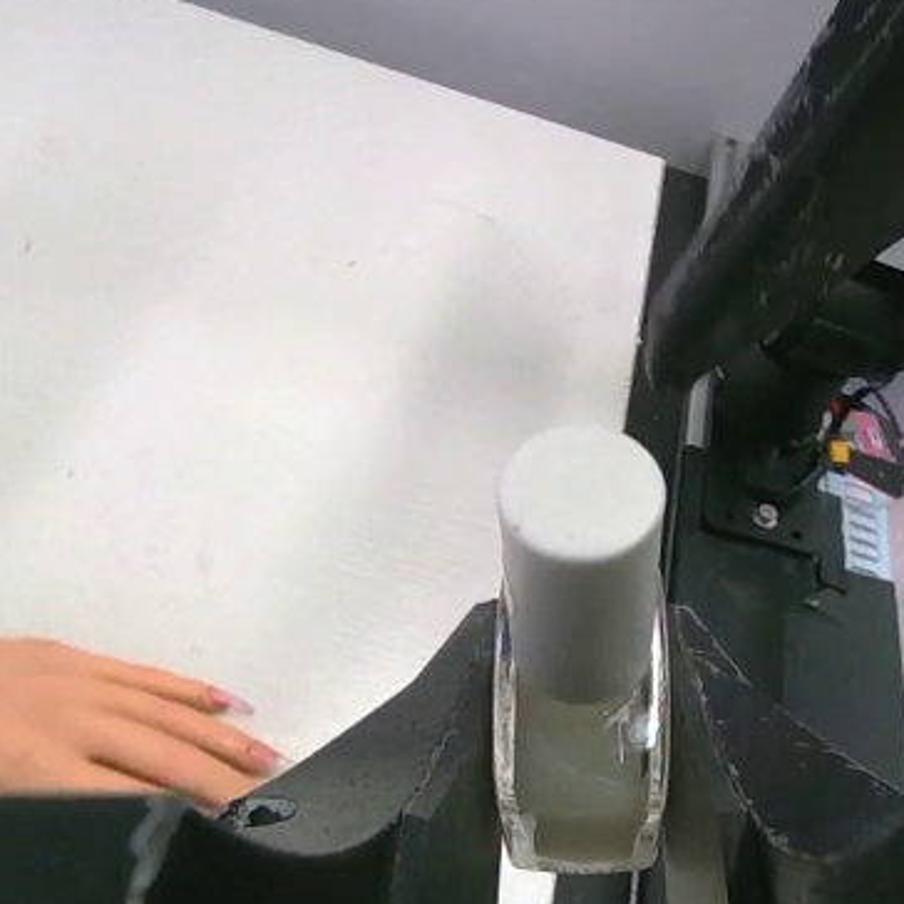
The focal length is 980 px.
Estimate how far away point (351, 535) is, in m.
0.48
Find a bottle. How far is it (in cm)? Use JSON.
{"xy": [582, 654], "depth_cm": 9.8}
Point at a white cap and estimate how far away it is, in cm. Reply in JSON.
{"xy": [582, 492], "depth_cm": 8.8}
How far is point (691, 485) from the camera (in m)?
0.55
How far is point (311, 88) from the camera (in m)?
0.68
